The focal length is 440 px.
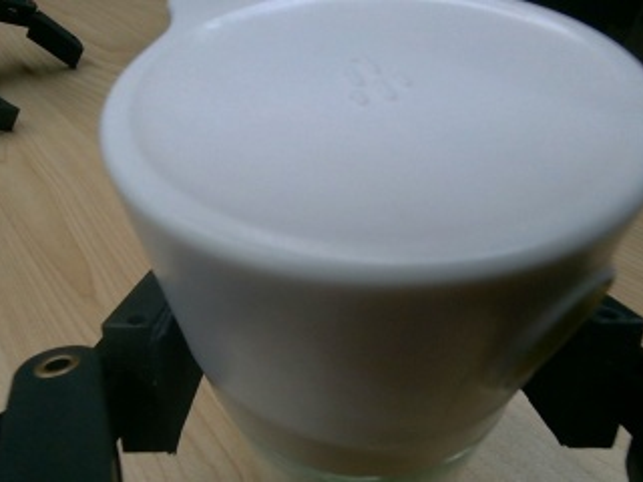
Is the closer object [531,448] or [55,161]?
[531,448]

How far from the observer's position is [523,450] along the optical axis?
0.14 meters

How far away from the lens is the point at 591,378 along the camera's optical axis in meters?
0.07

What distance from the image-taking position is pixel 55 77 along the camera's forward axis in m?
0.33

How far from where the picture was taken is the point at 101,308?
7.36 inches

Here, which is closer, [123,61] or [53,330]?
[53,330]

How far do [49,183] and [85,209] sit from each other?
35 mm

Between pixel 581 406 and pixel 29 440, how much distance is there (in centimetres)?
8.0

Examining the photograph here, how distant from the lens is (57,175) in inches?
9.78

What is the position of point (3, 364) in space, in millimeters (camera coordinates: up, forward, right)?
(-49, 169, -127)

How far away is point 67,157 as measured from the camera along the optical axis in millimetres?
260

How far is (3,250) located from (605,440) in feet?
0.80

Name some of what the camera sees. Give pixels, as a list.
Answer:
- lid (388, 129)
- jar (358, 400)

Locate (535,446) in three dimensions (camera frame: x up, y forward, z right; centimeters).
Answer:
(-6.8, 14.4, 7.0)

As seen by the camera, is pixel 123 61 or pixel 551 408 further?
pixel 123 61

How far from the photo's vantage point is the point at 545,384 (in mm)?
79

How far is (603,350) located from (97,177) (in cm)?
25.7

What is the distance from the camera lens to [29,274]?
0.651 ft
